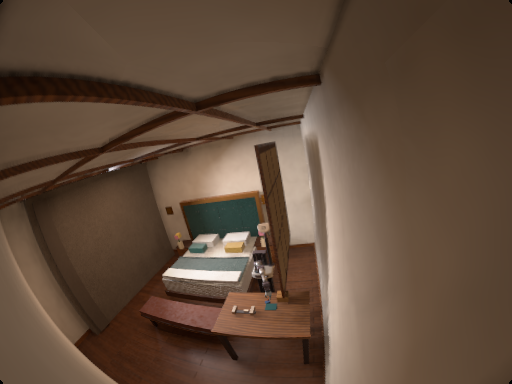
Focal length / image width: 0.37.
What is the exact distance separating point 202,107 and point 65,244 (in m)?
3.75

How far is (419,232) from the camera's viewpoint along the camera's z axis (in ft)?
0.69

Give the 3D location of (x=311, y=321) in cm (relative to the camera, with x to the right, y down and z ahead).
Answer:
(87.6, 204.5, 245.1)

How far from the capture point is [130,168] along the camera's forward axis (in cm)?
416.8

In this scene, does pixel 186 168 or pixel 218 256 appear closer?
pixel 218 256

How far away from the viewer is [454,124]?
0.11 metres

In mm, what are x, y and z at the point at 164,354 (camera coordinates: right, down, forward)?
(-1474, 2618, 2035)

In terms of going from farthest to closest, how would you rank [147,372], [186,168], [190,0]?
1. [186,168]
2. [147,372]
3. [190,0]

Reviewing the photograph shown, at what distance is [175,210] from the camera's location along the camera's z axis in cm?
516.9

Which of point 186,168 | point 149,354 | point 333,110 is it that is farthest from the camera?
point 186,168

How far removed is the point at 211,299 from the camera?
10.449ft

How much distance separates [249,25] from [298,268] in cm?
421.6

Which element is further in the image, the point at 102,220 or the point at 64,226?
the point at 102,220

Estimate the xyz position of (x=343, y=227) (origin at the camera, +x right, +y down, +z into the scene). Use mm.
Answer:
(414, 168, 830)

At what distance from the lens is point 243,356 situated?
6.650 feet

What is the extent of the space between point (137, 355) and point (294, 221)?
4430 millimetres

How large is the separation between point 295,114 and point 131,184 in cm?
421.9

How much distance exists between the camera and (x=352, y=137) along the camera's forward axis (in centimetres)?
50.7

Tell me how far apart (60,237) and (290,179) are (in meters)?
4.98

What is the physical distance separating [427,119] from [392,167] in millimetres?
144

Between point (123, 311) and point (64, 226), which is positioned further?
point (123, 311)

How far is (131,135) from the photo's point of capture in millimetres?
1012

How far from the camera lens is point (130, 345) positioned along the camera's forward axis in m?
2.10
